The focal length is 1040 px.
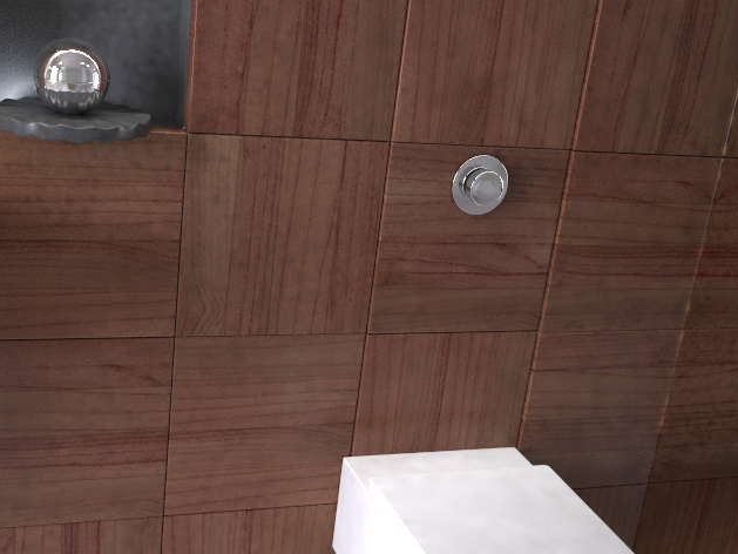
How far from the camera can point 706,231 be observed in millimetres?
1859

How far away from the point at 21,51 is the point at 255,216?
414mm

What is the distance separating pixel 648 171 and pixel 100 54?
92 cm

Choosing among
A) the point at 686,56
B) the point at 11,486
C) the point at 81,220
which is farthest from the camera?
the point at 686,56

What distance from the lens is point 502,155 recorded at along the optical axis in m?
1.68

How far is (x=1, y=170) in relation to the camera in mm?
1420

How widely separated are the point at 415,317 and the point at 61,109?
663 millimetres

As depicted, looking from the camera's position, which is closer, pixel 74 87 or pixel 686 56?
pixel 74 87

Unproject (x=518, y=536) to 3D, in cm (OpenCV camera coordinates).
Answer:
(22, 38, 154)

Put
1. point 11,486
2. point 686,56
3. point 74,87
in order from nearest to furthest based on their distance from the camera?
1. point 74,87
2. point 11,486
3. point 686,56

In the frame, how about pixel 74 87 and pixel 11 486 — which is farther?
pixel 11 486

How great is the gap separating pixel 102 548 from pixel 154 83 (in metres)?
0.75

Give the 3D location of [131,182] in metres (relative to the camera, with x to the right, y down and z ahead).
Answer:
(-0.34, -0.14, 1.49)

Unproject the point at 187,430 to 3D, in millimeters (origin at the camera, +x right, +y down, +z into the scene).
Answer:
(-291, 245, 1649)

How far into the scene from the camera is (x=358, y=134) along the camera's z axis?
1585 millimetres

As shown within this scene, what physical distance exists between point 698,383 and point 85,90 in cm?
117

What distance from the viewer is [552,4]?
1619 millimetres

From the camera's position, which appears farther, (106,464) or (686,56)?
(686,56)

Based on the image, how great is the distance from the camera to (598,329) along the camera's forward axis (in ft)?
6.07

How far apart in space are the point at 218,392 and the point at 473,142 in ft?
1.85

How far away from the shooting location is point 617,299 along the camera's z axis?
1843 millimetres

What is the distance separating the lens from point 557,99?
1678 millimetres

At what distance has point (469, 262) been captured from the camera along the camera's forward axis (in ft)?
5.65
